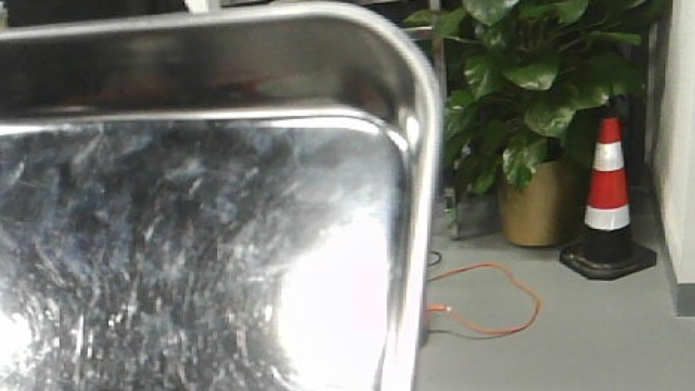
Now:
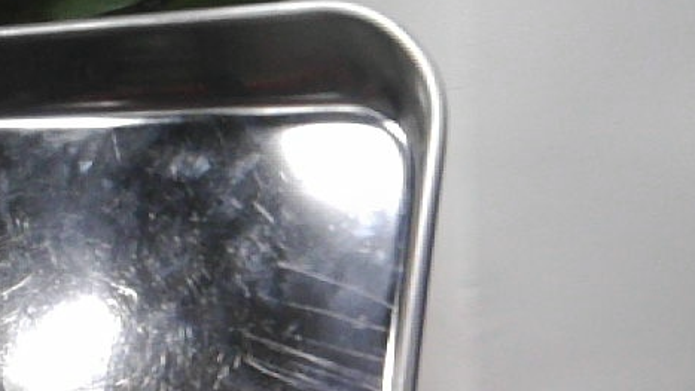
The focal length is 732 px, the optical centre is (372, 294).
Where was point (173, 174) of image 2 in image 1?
[166, 178]
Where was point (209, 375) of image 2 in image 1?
[204, 378]
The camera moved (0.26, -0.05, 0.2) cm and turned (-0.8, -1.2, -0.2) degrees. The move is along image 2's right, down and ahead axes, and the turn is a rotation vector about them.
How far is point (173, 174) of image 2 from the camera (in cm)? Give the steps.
Same point in image 1: (166, 178)
Lens distortion: small
Without the rotation = (166, 178) rotated by (0.8, 1.2, 0.2) degrees = (182, 167)
Disparity in x = 182 − 173 = 9 px, too small to triangulate
Depth ≈ 18.4 cm
